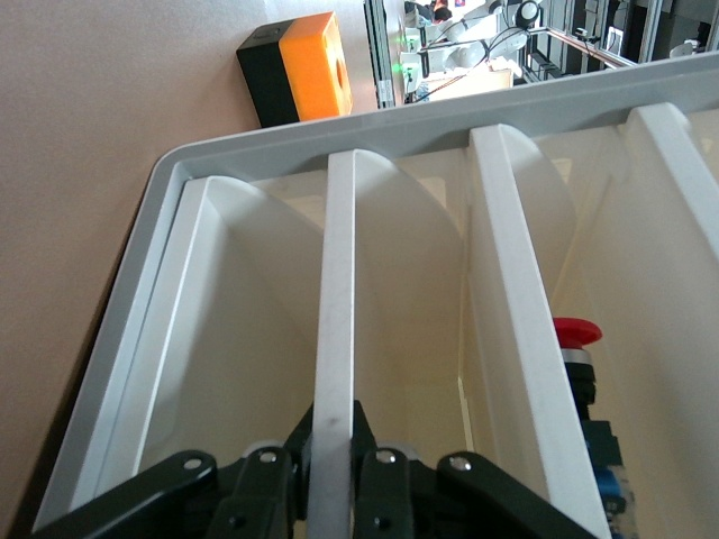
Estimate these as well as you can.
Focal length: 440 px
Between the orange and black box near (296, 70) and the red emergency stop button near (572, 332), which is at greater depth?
The orange and black box sits farther back.
